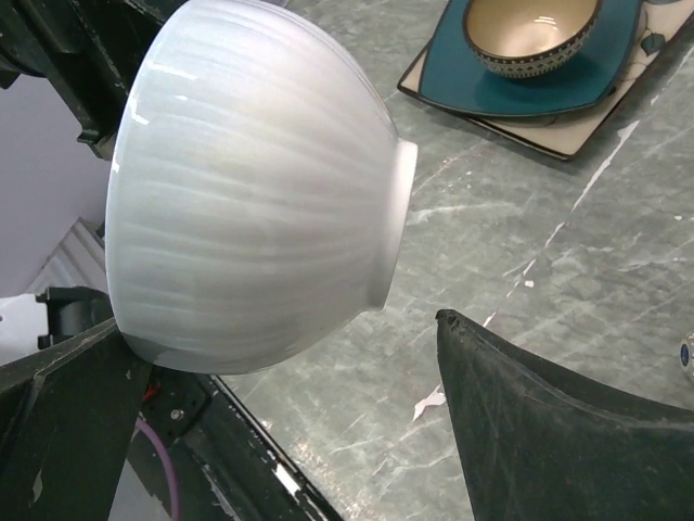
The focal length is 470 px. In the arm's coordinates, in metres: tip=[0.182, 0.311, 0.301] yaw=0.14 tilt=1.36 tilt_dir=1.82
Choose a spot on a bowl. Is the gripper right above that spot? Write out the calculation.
Bowl: pixel (256, 185)
Where the gripper would land: (293, 317)
Gap right in the image: about 0.021 m (as if seen from straight overhead; perspective puts the point's pixel left of the landing spot)
Gap up in the image: about 0.010 m
Image right, in the arm's axes = (cos(yaw), sin(yaw)) = (cos(0.14), sin(0.14)) = (0.990, 0.140)
Image up, in the arm's axes = (-sin(yaw), cos(yaw)) = (-0.140, 0.990)
Move = gap right * image right + gap up * image up = 0.021 * (0.990, 0.140) + 0.010 * (-0.140, 0.990) = (0.019, 0.013) m
Goal = tip + move = (0.182, 0.311) + (0.019, 0.013) = (0.201, 0.324) m
Distance to move = sqrt(0.019^2 + 0.013^2) = 0.023 m
Lined up (within 0.02 m)? 0.023 >= 0.02, so no
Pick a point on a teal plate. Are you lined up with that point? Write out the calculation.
Teal plate: pixel (603, 76)
Where the gripper would land: (293, 317)
Gap right in the image: about 0.162 m
Gap up in the image: about 0.275 m
Image right, in the arm's axes = (cos(yaw), sin(yaw)) = (cos(0.14), sin(0.14)) = (0.990, 0.140)
Image up, in the arm's axes = (-sin(yaw), cos(yaw)) = (-0.140, 0.990)
Move = gap right * image right + gap up * image up = 0.162 * (0.990, 0.140) + 0.275 * (-0.140, 0.990) = (0.122, 0.295) m
Goal = tip + move = (0.182, 0.311) + (0.122, 0.295) = (0.304, 0.606) m
Distance to move = sqrt(0.122^2 + 0.295^2) = 0.319 m
Lined up (within 0.02 m)? 0.319 >= 0.02, so no
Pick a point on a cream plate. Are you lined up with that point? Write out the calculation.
Cream plate: pixel (581, 135)
Where the gripper would land: (293, 317)
Gap right in the image: about 0.134 m
Gap up in the image: about 0.229 m
Image right, in the arm's axes = (cos(yaw), sin(yaw)) = (cos(0.14), sin(0.14)) = (0.990, 0.140)
Image up, in the arm's axes = (-sin(yaw), cos(yaw)) = (-0.140, 0.990)
Move = gap right * image right + gap up * image up = 0.134 * (0.990, 0.140) + 0.229 * (-0.140, 0.990) = (0.101, 0.245) m
Goal = tip + move = (0.182, 0.311) + (0.101, 0.245) = (0.283, 0.556) m
Distance to move = sqrt(0.101^2 + 0.245^2) = 0.265 m
Lined up (within 0.02 m)? 0.265 >= 0.02, so no
